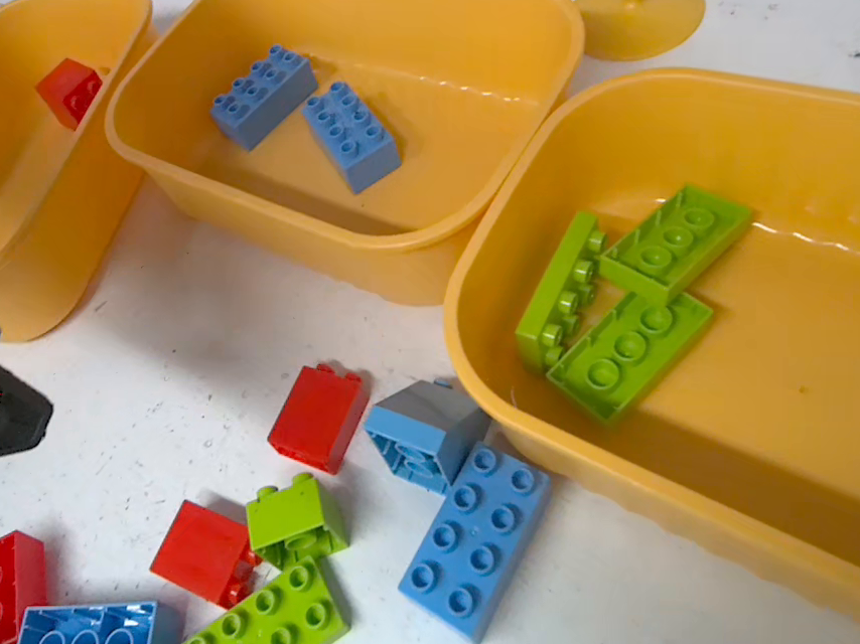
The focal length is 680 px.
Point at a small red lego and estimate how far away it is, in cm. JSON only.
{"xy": [204, 556], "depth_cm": 28.9}
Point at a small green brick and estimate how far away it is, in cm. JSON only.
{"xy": [285, 623], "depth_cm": 26.9}
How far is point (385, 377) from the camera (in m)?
0.324
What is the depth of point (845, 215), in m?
0.278
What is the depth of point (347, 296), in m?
0.354
